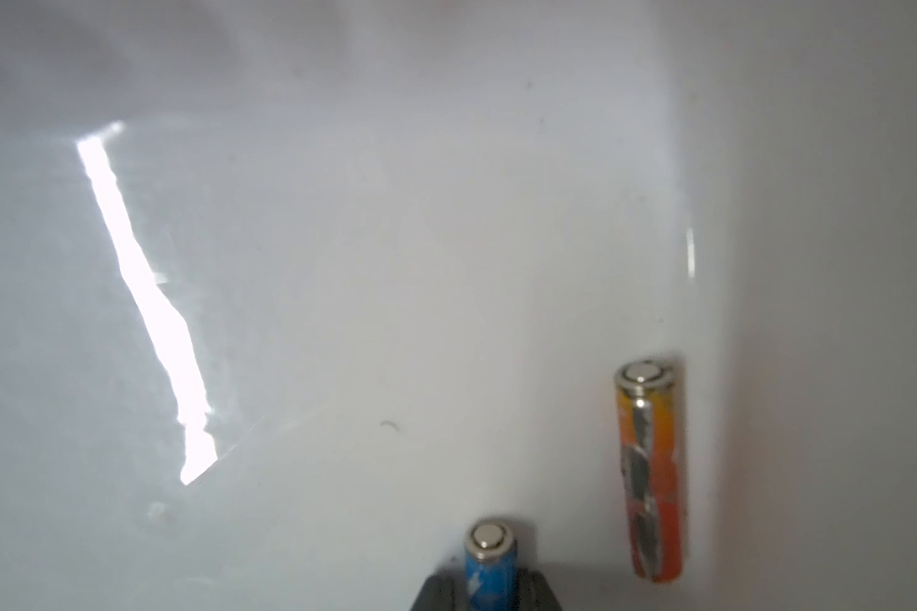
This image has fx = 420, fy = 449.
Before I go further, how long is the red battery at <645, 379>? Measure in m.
approx. 0.045 metres

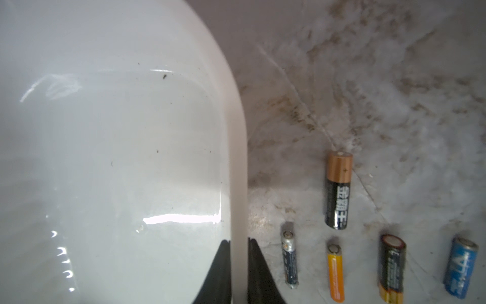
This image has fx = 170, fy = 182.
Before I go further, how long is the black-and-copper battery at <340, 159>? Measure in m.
approx. 0.049 metres

